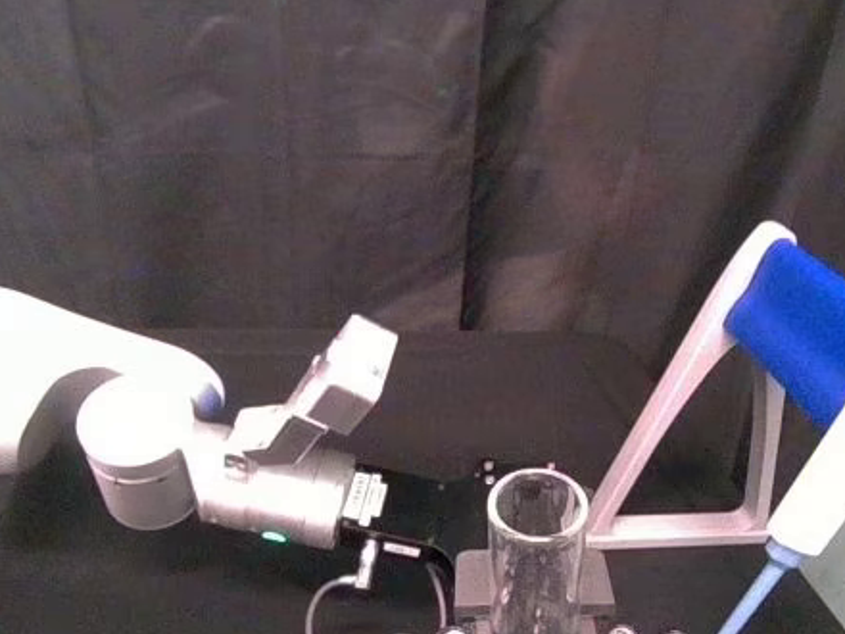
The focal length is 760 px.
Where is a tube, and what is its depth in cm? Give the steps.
Position in the image: (536, 504)
Edges: (492, 598), (579, 598)
Apparent size = 579 - 492 = 87 px
Physical size ≈ 1.8 cm
Depth = focal length * physical size / apparent size = 760 * 1.8 / 87 = 15.7 cm
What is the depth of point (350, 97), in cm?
72.0
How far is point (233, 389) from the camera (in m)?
0.731
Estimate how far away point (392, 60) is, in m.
0.707
